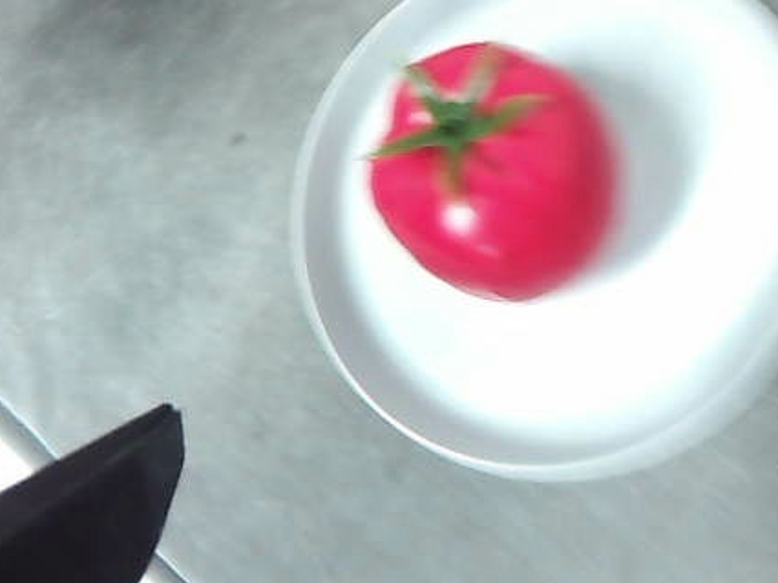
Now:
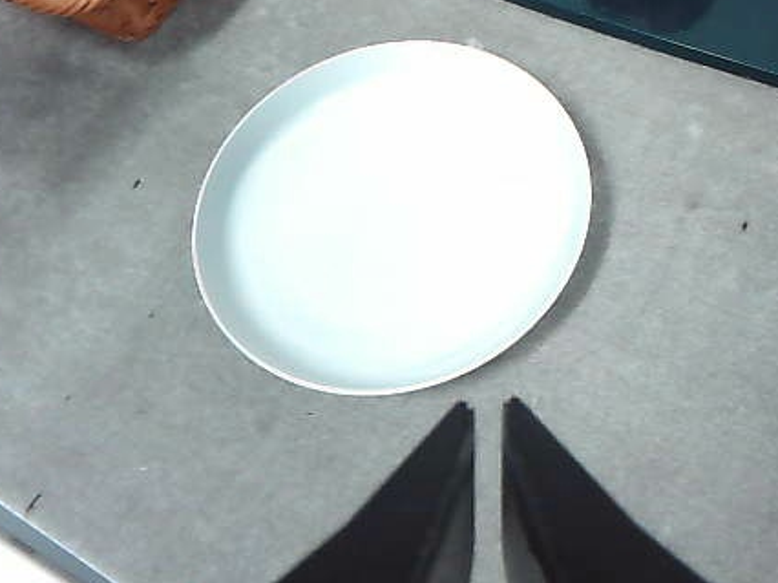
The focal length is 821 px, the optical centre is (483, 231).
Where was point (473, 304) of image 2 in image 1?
[650, 339]
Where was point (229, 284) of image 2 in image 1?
[342, 289]
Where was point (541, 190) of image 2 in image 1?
[752, 171]
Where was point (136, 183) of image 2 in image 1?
[237, 139]
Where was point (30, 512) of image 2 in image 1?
hidden
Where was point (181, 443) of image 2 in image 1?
[301, 480]
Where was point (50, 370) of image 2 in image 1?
[162, 372]
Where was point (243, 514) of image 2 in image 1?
[371, 579]
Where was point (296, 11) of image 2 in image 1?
out of view
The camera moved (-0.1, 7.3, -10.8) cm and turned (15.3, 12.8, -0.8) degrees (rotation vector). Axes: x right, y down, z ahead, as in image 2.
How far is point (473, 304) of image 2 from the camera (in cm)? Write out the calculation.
Match in image 1: (650, 339)
Lens distortion: small
Corrected for the turn = (650, 339) rotated by (-15.3, -12.8, 0.8) degrees = (465, 573)
Shift in y = 573 - 304 = 269 px
Pixels from centre = 573 - 231 = 342 px
Depth = (focal length * move down - pixels from centre * move ahead) / shift = (821 * 7.3 - 342 * (-10.8)) / 269 = (5993.3 - (-3693.6)) / 269 = 9686.9 / 269 = 36.0 cm
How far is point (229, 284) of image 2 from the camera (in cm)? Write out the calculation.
Match in image 1: (342, 289)
Lens distortion: small
Corrected for the turn = (342, 289) rotated by (-15.3, -12.8, 0.8) degrees = (124, 529)
Shift in y = 529 - 284 = 245 px
Pixels from centre = 529 - 231 = 298 px
Depth = (focal length * move down - pixels from centre * move ahead) / shift = (821 * 7.3 - 298 * (-10.8)) / 245 = (5993.3 - (-3218.4)) / 245 = 9211.7 / 245 = 37.6 cm
